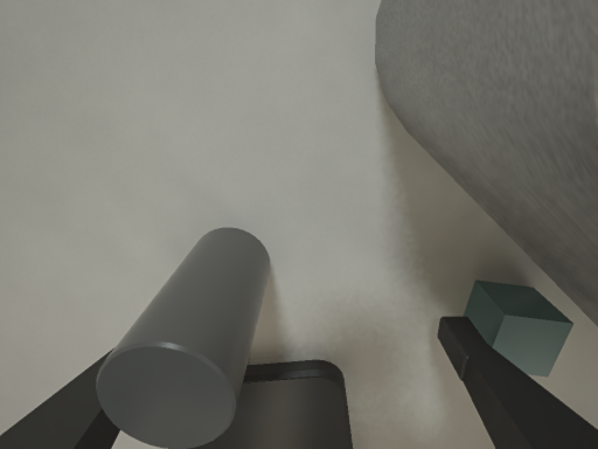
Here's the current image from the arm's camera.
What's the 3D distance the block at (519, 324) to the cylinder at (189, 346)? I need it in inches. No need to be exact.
Best guess: 4 in.
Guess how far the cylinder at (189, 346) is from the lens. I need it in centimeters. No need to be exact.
That's 6 cm.
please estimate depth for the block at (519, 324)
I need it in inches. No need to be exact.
4 in or so.
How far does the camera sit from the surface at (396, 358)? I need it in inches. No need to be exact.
Roughly 5 in.
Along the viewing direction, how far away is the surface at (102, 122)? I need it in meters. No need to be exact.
I'd estimate 0.10 m.
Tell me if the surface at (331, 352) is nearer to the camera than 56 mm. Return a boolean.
false
